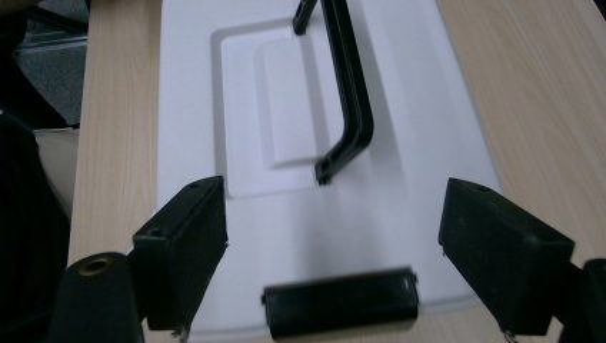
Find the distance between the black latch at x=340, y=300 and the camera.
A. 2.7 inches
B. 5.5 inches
B

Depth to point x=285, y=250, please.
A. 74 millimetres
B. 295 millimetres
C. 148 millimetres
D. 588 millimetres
C

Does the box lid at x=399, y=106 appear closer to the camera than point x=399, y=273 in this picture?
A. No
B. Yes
A

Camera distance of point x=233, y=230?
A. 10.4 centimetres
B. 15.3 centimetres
B

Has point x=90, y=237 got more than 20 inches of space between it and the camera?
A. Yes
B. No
B

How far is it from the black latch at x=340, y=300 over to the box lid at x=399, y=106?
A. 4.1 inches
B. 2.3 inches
A

